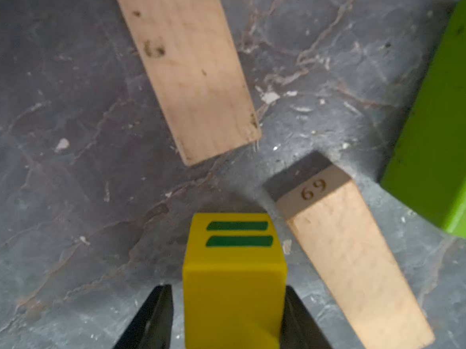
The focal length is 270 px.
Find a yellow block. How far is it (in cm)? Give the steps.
Position in the image: (233, 270)
Edge pixels: (183, 282), (285, 282)
Apparent size = 285 − 183 = 102 px
True size ≈ 2.8 cm
Depth = focal length × true size ÷ apparent size = 270 × 2.8 ÷ 102 = 7.4 cm
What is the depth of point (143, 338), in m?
0.068
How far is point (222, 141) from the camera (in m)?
0.076
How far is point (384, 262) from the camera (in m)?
0.089
